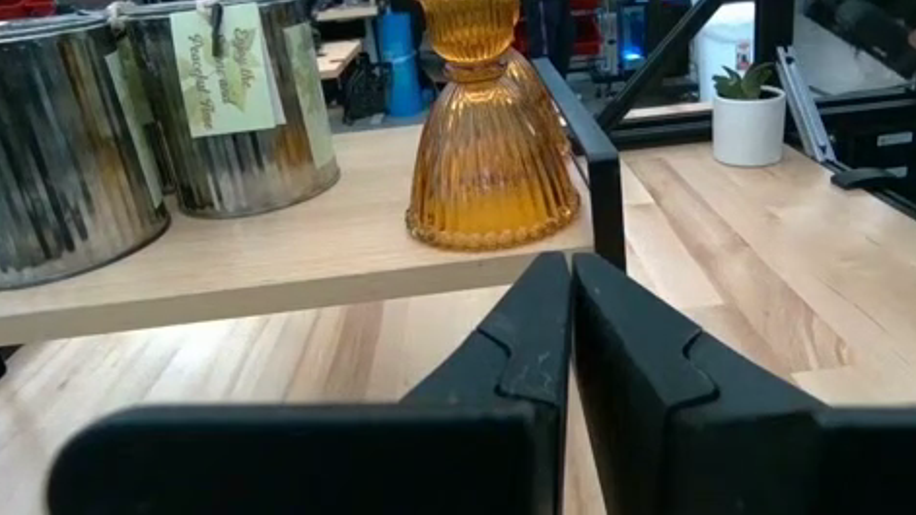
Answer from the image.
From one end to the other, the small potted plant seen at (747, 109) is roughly 4 inches.
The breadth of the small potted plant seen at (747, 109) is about 3 inches.
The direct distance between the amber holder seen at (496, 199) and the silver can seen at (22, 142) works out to 7 inches.
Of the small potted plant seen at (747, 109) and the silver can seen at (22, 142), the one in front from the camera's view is the silver can.
